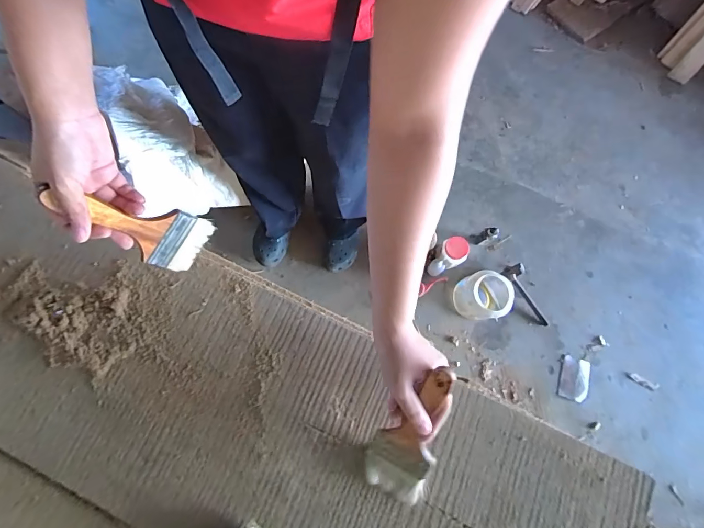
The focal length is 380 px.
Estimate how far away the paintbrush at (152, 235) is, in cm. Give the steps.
Opposite edges: (38, 198), (206, 243)
Actual size across the view ≈ 19.3 cm
Size in the image = √((206 - 38)² + (243 - 198)²) = 174 px
Depth = focal length · actual size / size in the image = 380 · 19.3 / 174 = 42.1 cm
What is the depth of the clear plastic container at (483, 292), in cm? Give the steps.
Opposite edges: (451, 295), (514, 295)
Actual size across the view ≈ 17.6 cm
Size in the image = 514 - 451 = 63 px
Depth = focal length · actual size / size in the image = 380 · 17.6 / 63 = 106.2 cm
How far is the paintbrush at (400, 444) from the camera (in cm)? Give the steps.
Opposite edges: (448, 366), (396, 499)
Actual size across the view ≈ 16.2 cm
Size in the image = √((448 - 396)² + (499 - 366)²) = 143 px
Depth = focal length · actual size / size in the image = 380 · 16.2 / 143 = 43.0 cm
